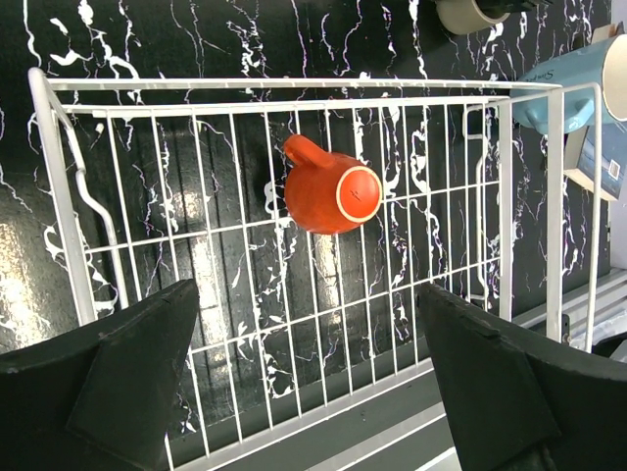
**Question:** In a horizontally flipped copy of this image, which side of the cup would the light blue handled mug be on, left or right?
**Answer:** left

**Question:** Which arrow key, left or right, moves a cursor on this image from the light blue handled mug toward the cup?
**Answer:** left

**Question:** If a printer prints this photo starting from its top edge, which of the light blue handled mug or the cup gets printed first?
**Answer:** the light blue handled mug

